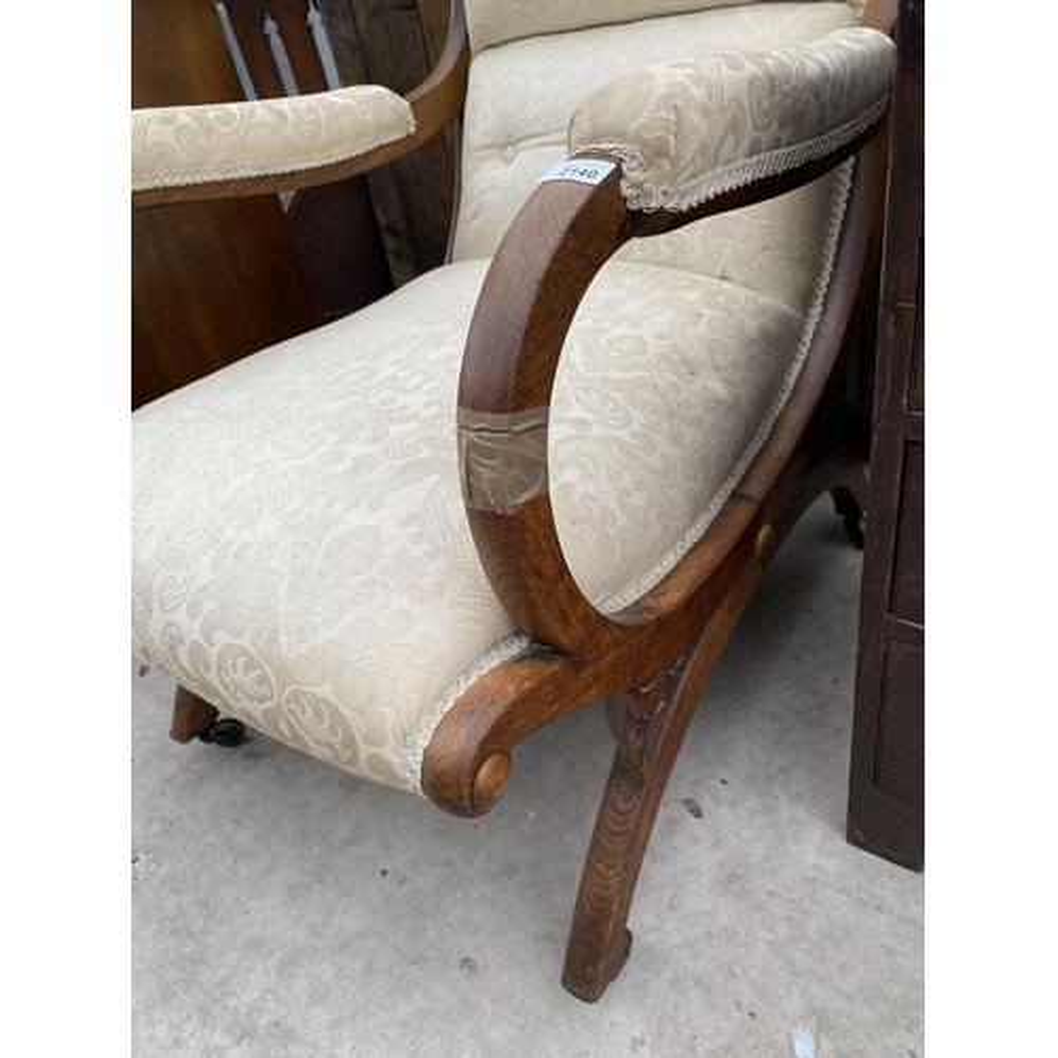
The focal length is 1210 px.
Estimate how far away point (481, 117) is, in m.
1.318
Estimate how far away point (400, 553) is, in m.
0.813
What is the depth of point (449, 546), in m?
0.817
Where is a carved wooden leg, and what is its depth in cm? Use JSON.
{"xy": [631, 813], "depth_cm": 100.8}
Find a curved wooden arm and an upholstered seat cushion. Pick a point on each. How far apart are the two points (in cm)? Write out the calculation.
Curved wooden arm: at (532, 369), depth ≈ 68.7 cm
Upholstered seat cushion: at (375, 502), depth ≈ 84.9 cm
Offset in the image plane ≈ 13.1 cm
Depth offset = 84.9 - 68.7 = 16.2 cm
Total distance = √(offset in the image plane² + depth offset²) = √(13.1² + 16.2²) = 20.8 cm
